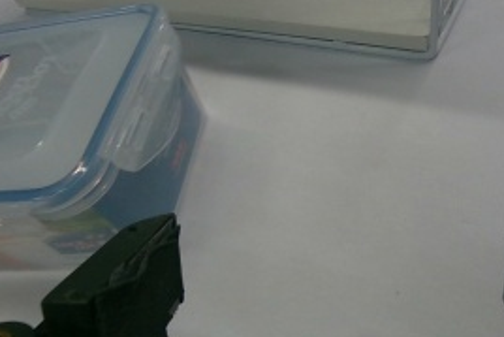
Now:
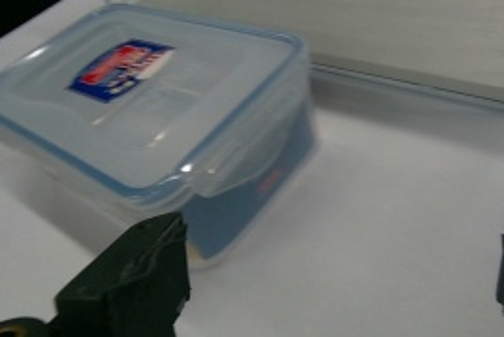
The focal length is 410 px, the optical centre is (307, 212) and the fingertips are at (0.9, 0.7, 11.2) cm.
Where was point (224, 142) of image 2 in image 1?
[127, 111]
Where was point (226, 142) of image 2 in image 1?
[128, 111]
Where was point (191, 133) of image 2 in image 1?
[88, 116]
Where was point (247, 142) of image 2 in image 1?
[149, 107]
